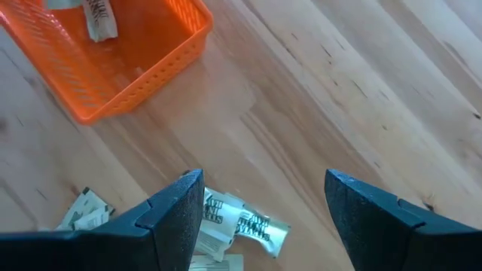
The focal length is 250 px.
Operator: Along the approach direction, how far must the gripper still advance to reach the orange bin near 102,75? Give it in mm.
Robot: 127
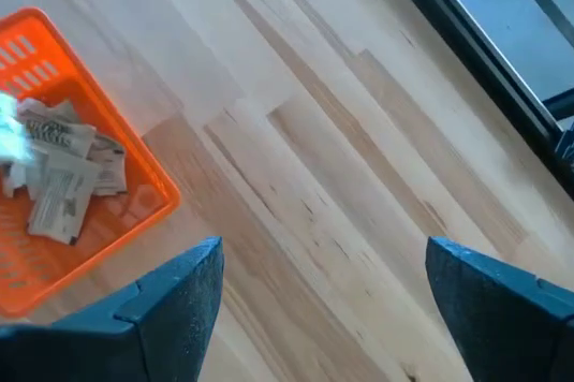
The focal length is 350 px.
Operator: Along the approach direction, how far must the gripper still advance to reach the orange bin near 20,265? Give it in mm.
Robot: 89
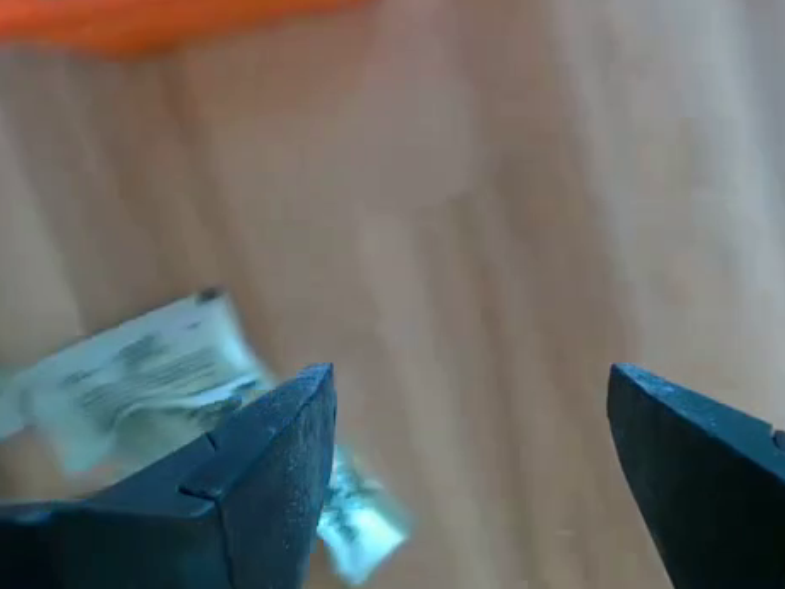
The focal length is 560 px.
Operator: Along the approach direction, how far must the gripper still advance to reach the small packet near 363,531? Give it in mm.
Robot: 44
